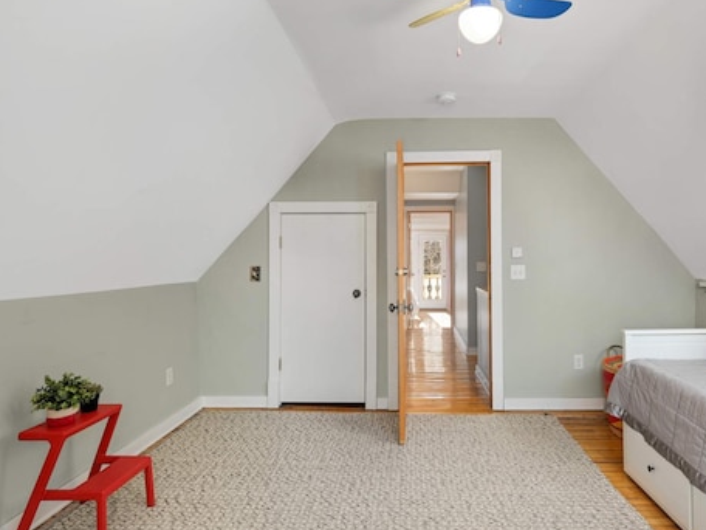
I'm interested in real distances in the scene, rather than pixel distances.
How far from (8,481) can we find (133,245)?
118cm

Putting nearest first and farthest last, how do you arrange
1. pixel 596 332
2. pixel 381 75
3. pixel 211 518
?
pixel 211 518 < pixel 381 75 < pixel 596 332

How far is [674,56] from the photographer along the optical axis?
1.99 m

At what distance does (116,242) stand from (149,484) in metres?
1.22

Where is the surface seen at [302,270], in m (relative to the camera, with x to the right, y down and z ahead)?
(-0.40, 0.04, 3.73)

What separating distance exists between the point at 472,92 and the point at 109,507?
3.19 m

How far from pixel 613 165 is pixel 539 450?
2.12 meters

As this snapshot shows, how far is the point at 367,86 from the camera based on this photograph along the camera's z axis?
2.95 m

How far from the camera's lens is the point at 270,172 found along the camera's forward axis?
132 inches

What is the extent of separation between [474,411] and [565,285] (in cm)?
125

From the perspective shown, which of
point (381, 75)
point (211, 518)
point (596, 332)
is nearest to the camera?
point (211, 518)

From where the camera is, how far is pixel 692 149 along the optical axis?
2.30m

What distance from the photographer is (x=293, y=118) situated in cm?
304

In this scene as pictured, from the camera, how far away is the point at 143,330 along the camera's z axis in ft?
10.0

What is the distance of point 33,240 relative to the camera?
1.97 meters

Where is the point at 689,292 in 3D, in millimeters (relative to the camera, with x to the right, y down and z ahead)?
(2715, 219, 3221)

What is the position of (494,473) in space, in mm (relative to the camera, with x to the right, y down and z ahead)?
(812, 1181, 2417)

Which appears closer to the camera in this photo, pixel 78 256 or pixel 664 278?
pixel 78 256

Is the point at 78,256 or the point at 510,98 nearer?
the point at 78,256

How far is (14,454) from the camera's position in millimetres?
2117

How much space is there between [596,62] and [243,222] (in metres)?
2.74

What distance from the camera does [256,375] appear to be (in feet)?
12.3

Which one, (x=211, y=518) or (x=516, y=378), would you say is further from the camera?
(x=516, y=378)
